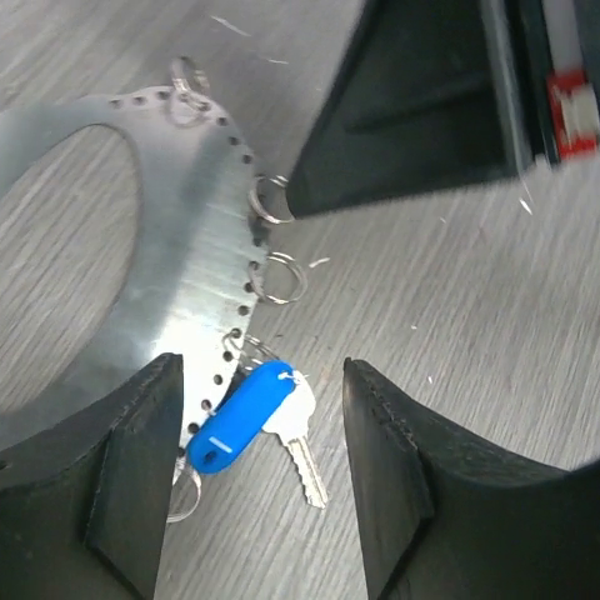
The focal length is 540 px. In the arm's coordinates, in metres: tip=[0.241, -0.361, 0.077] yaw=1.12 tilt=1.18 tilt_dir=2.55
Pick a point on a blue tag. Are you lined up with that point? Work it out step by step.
Blue tag: at (229, 431)
Where the gripper would land, going straight down: (215, 391)
Offset right in the picture ≈ 0.002 m
Offset up in the picture ≈ -0.014 m
Picture right, in the arm's axes = (cos(yaw), sin(yaw)) = (cos(1.12), sin(1.12)) = (0.436, 0.900)
Picture up, in the arm's axes = (-sin(yaw), cos(yaw)) = (-0.900, 0.436)
Move = offset right × picture right + offset up × picture up = 0.002 × (0.436, 0.900) + (-0.014) × (-0.900, 0.436) = (0.013, -0.004) m
New position = tip + move = (0.241, -0.361) + (0.013, -0.004) = (0.254, -0.365) m
Distance to move = √(0.013² + (-0.004)²) = 0.014 m
Lined up (within 0.02 m)? 0.014 < 0.02, so yes
